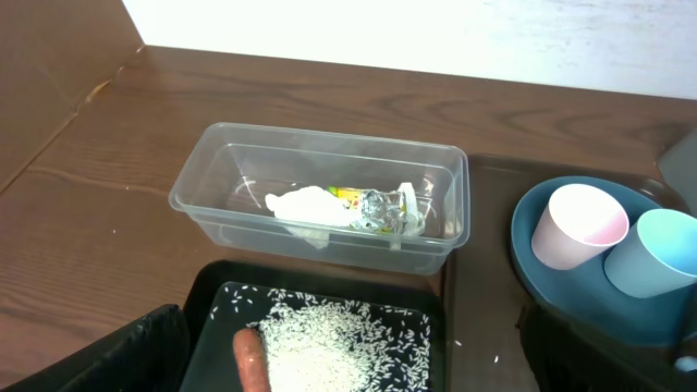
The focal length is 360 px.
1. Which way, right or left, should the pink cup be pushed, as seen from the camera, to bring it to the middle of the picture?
left
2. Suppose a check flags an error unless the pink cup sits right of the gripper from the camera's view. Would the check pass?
yes
